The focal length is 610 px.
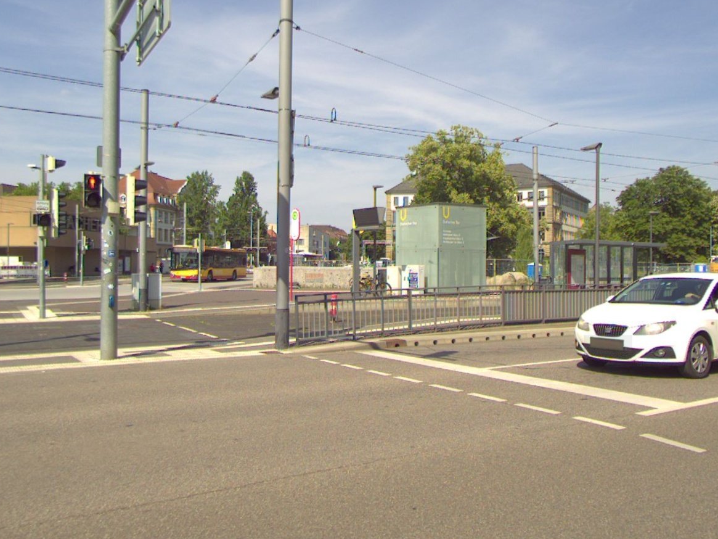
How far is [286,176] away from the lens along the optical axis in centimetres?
1159

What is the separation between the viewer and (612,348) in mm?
8807

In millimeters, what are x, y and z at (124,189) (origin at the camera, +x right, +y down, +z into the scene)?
(-3972, -1294, 9947)

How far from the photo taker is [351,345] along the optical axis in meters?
11.5

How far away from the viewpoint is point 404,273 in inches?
1116

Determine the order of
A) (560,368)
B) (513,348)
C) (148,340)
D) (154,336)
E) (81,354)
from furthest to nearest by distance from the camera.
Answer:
1. (154,336)
2. (148,340)
3. (513,348)
4. (81,354)
5. (560,368)

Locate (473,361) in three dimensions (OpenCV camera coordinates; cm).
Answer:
(172, 134, 944)

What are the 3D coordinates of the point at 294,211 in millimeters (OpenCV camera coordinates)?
(-2494, -2118, 23082)

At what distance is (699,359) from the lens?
8.81 meters

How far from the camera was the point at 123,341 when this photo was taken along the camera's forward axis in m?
11.6

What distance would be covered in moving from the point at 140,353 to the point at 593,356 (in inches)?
285

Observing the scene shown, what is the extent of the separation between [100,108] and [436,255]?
66.3ft

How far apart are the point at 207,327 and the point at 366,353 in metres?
5.74

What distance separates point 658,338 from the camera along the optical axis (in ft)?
27.9

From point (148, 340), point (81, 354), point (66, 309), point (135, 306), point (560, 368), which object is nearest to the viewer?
point (560, 368)

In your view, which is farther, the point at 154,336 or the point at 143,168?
the point at 143,168

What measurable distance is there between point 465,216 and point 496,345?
18.6 metres

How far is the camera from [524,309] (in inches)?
607

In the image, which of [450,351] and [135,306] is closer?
[450,351]

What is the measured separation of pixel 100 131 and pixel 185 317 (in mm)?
8460

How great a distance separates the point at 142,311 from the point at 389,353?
10.9 meters

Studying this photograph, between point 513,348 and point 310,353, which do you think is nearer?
point 310,353

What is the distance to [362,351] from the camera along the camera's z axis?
33.5 feet
